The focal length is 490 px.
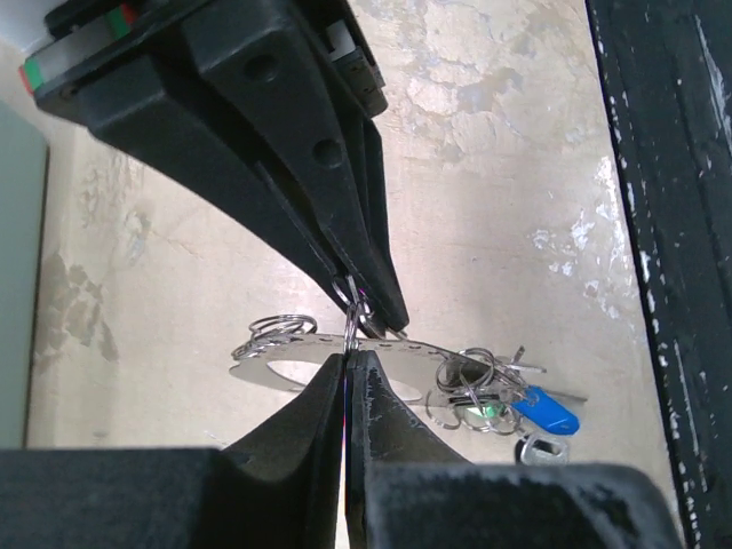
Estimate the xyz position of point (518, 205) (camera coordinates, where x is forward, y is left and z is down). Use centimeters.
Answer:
(32.3, -10.1, -4.6)

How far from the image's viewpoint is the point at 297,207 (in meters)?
0.145

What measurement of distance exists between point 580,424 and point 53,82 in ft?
0.939

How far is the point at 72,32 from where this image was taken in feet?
0.350

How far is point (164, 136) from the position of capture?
0.114 metres

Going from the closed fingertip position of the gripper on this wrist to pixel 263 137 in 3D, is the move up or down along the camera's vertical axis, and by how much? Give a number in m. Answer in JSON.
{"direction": "up", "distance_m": 0.062}

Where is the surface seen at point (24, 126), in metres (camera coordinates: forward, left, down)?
(0.414, 0.284, -0.123)

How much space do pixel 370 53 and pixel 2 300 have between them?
13.65 inches

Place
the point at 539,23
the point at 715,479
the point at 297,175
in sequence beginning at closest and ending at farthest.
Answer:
the point at 297,175 → the point at 715,479 → the point at 539,23

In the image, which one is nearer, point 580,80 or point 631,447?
point 631,447

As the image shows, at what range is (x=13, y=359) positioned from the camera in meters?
0.363

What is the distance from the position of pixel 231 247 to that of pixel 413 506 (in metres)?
0.354

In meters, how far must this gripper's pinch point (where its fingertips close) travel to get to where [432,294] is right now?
0.180

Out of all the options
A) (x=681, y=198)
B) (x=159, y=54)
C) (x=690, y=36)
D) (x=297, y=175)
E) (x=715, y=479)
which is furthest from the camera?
(x=690, y=36)

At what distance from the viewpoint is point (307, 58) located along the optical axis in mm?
108

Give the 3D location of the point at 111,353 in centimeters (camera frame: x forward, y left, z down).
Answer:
(37.1, 19.0, 6.0)

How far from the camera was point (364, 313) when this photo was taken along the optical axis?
0.171 meters

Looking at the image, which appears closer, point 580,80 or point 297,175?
point 297,175

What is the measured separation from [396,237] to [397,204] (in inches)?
0.97

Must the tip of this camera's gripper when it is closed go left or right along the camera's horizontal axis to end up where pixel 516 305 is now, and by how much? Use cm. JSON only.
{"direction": "right", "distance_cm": 9.8}

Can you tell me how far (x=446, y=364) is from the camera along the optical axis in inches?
7.16

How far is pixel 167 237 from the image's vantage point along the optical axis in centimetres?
38.6

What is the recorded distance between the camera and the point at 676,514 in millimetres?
254

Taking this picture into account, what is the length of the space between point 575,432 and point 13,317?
39.8 centimetres

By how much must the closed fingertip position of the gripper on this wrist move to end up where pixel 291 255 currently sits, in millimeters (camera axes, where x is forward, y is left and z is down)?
(7, 20, -31)

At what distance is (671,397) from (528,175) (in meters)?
0.160

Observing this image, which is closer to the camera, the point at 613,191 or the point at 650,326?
the point at 650,326
